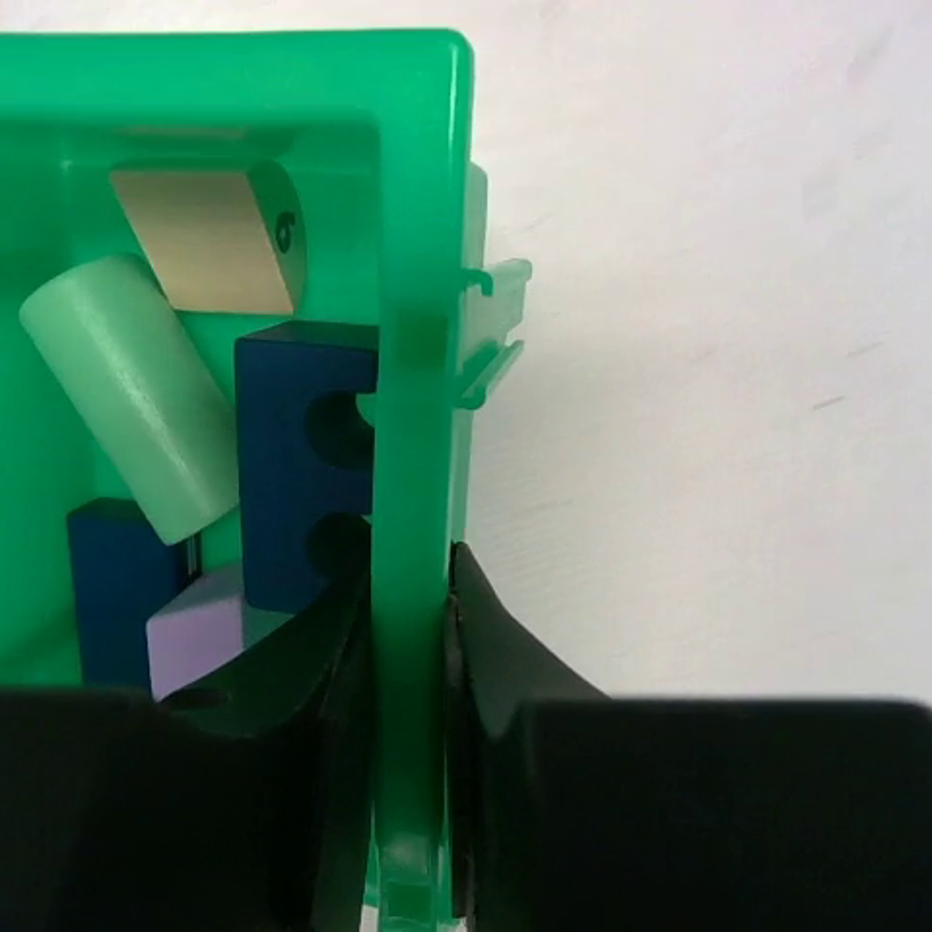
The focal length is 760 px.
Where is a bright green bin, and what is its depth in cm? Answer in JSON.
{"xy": [408, 294], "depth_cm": 9.7}
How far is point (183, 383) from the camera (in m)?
0.162
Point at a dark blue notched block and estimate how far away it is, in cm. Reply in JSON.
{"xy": [292, 459], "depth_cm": 15.2}
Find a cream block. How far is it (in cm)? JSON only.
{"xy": [204, 239], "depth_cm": 15.4}
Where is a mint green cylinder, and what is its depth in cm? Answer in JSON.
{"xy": [131, 387], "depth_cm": 15.5}
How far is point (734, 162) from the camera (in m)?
0.236
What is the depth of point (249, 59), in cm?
9.2
